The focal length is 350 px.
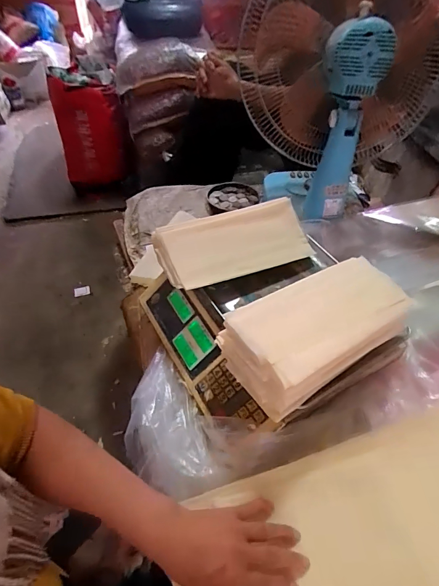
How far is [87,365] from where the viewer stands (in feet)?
3.96

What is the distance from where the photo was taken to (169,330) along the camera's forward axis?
1.960ft

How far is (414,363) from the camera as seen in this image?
0.59 m

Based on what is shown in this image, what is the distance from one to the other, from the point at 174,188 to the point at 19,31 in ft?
6.46

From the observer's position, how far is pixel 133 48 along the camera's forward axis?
135.8cm

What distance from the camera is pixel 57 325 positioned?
4.196ft

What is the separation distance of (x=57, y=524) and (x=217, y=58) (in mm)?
1207

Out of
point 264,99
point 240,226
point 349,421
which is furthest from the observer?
point 264,99

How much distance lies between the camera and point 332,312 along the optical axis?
1.472ft

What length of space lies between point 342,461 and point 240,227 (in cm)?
37.9

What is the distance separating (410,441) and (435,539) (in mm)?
105

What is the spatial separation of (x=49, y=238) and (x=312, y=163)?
1225 millimetres

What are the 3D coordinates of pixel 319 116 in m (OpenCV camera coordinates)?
(0.237, -0.421, 0.843)

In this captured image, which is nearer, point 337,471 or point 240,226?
point 337,471

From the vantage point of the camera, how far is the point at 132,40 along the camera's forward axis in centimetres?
140.4

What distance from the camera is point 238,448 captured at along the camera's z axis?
47.3 centimetres

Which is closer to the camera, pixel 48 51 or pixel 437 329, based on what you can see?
pixel 437 329

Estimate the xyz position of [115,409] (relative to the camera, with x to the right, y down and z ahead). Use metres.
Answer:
(-0.295, 0.330, 1.006)

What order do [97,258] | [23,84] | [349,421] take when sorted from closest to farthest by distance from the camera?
[349,421] < [97,258] < [23,84]

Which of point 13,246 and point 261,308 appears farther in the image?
point 13,246

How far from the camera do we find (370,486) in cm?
43.8

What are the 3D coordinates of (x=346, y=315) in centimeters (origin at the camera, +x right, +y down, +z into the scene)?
(16.0, 2.8, 44.7)

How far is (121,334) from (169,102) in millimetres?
947
